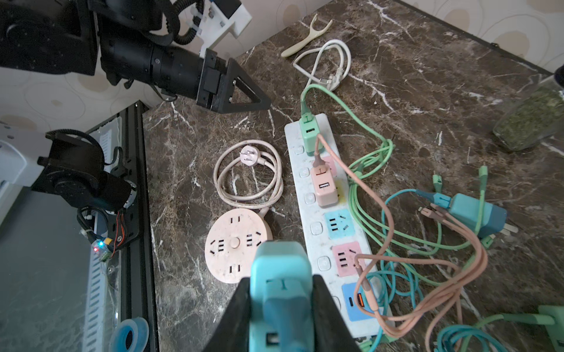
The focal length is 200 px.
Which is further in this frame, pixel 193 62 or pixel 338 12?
pixel 338 12

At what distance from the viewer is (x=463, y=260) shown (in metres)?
0.240

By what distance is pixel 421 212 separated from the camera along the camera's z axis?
0.272 metres

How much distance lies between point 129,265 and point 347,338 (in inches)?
16.92

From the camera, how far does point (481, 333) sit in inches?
7.61

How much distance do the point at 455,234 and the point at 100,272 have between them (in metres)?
0.574

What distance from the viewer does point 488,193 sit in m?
0.263

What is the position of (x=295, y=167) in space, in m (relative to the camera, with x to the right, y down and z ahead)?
(0.023, -0.010, 0.319)

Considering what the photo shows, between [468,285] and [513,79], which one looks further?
[513,79]

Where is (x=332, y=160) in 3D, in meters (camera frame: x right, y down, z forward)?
(0.079, -0.020, 0.308)

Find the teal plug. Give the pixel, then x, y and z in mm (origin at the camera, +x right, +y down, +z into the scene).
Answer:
[280, 292], at (0, 42, 74)

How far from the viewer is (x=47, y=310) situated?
1.168ft

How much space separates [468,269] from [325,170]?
6.25 inches

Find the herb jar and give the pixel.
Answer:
(531, 122)

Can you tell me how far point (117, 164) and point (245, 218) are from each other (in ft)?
1.262

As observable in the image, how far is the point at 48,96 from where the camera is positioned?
50.2 centimetres

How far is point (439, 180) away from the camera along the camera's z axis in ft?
0.912

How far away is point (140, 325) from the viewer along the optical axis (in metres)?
0.291

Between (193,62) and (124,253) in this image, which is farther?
(124,253)
